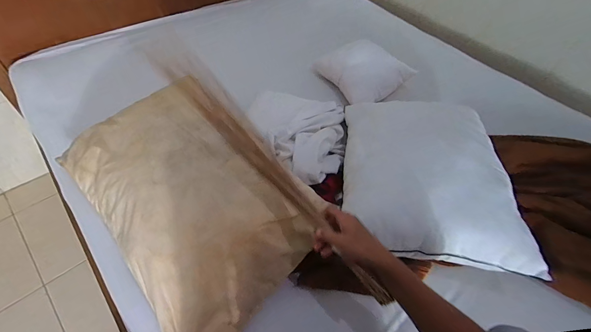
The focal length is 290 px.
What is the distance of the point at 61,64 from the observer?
3.223 feet

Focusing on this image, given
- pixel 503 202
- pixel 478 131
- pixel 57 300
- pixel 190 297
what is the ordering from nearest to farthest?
pixel 190 297 < pixel 503 202 < pixel 478 131 < pixel 57 300

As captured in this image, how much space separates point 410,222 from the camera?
22.14 inches

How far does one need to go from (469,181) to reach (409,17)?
6.518 ft

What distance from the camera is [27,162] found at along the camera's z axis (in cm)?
135.9

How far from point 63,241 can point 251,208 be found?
1.13 metres

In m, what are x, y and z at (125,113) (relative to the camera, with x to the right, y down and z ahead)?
(-0.434, -0.134, 0.751)

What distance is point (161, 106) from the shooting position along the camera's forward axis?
72.6 cm

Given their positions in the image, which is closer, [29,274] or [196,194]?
[196,194]

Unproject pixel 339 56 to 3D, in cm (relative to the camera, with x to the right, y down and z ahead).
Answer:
(16.1, -39.7, 107.5)

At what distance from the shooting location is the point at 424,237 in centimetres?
55.6

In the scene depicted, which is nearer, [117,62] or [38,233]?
[117,62]

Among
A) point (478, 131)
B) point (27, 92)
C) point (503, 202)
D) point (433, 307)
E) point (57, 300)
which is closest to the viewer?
point (433, 307)

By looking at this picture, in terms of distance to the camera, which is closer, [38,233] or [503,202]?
[503,202]

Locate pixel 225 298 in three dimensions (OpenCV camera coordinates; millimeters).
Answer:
(-130, 246, 543)

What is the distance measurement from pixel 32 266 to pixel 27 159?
0.49 m

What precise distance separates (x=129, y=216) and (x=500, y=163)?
2.689 feet

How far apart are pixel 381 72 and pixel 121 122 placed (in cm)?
81.1

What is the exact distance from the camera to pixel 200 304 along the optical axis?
0.53 meters

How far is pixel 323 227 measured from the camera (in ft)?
1.58

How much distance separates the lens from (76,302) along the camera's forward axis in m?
1.10

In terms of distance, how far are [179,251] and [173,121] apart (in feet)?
0.99

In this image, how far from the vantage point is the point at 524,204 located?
78.5cm
